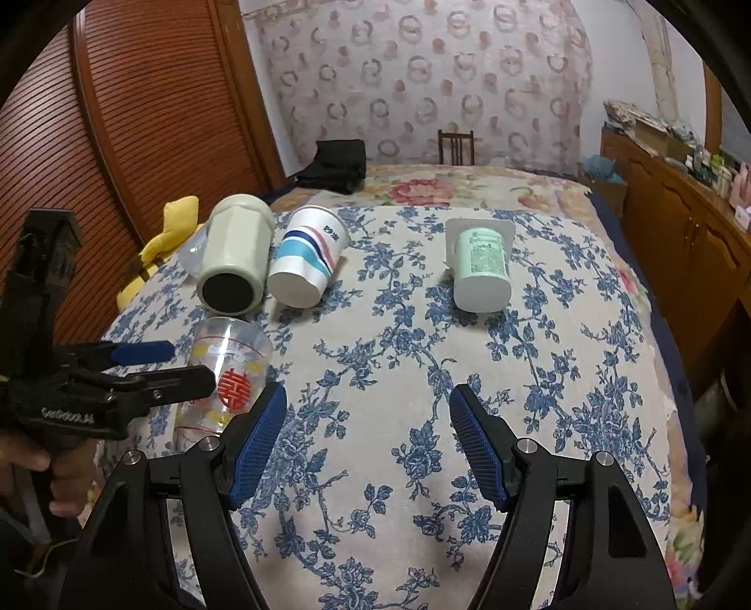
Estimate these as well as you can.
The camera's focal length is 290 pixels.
- width check, the paper cup at (317, 238) vs 10 cm: is it wider
(Y/N)
- N
- Give me the depth of the cream tumbler at (241, 223). (Unit: cm)
- Somewhere near 28.1 cm.
- Depth estimate for the paper cup at (317, 238), please. (Unit: cm)
- 25.8 cm, roughly.
